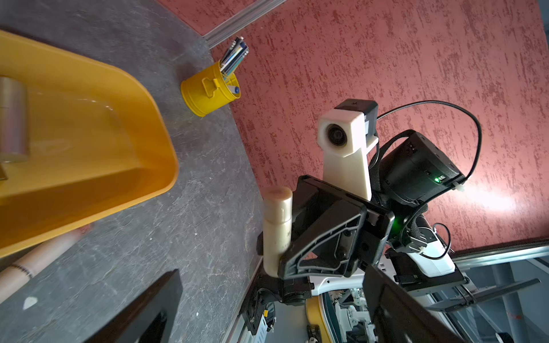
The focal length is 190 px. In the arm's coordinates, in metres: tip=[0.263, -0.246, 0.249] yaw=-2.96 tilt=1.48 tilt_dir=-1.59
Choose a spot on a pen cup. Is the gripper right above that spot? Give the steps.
Pen cup: at (206, 94)
Where the gripper would land: (13, 337)
Gap right in the image ≈ -0.012 m (measured in the arm's xy plane; from this camera angle, the point appears right of the landing spot)
Gap up in the image ≈ 0.416 m
Image right, in the arm's axes = (cos(yaw), sin(yaw)) = (cos(-2.96), sin(-2.96)) = (-0.984, -0.181)
Image up, in the arm's axes = (-sin(yaw), cos(yaw)) = (0.181, -0.984)
Move = gap right × image right + gap up × image up = -0.012 × (-0.984, -0.181) + 0.416 × (0.181, -0.984) = (0.087, -0.407) m
Target = tip + move = (0.263, -0.246) + (0.087, -0.407) = (0.350, -0.653) m
Distance to move = √(0.087² + (-0.407)²) = 0.416 m
Lined up (within 0.02 m)? 0.416 ≥ 0.02, so no
